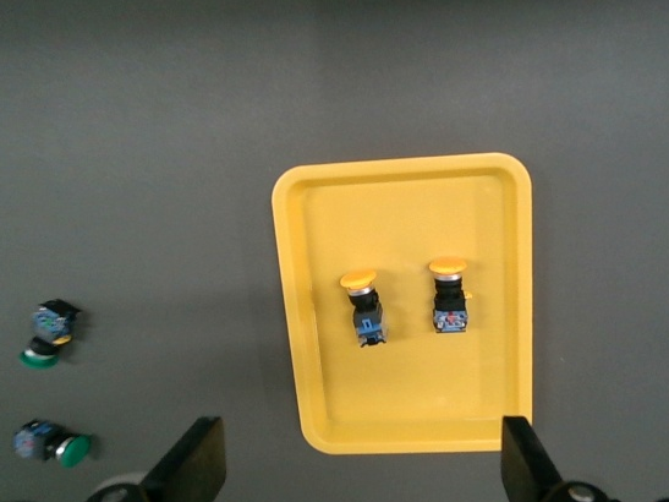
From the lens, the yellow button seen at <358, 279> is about 498 millimetres away.
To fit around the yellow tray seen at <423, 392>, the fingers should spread 263 millimetres.
